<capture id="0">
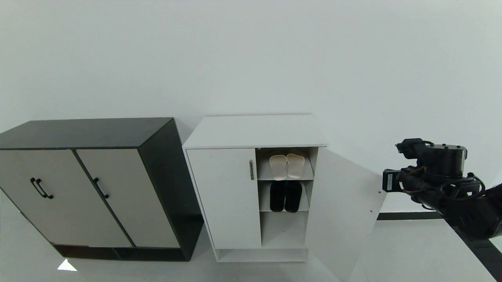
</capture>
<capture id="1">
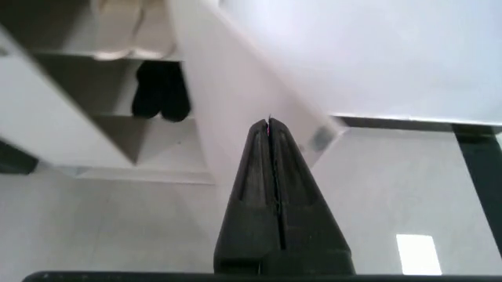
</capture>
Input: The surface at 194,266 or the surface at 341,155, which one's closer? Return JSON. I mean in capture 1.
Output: {"estimate": "surface at 194,266"}
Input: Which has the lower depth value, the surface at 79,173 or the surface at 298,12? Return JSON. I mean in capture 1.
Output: {"estimate": "surface at 298,12"}
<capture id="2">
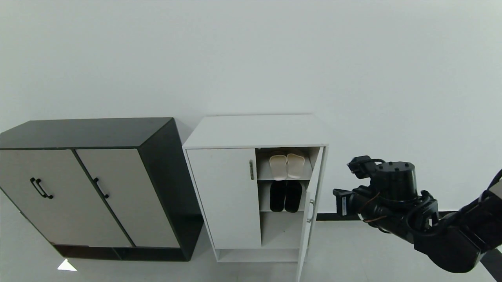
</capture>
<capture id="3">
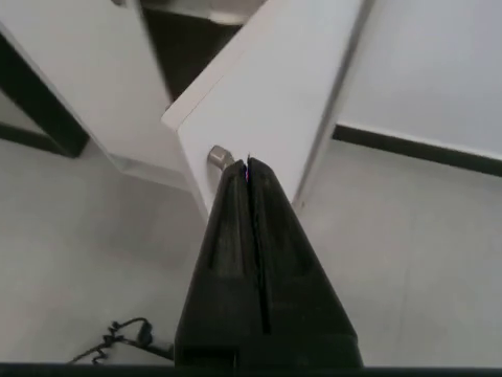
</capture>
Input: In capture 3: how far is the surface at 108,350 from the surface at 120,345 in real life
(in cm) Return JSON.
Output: {"estimate_cm": 3.5}
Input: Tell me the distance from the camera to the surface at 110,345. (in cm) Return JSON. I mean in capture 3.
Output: {"estimate_cm": 83.9}
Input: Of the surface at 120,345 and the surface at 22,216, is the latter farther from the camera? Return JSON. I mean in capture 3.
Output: {"estimate": true}
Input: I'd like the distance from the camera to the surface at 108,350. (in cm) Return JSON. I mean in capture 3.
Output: {"estimate_cm": 84.3}
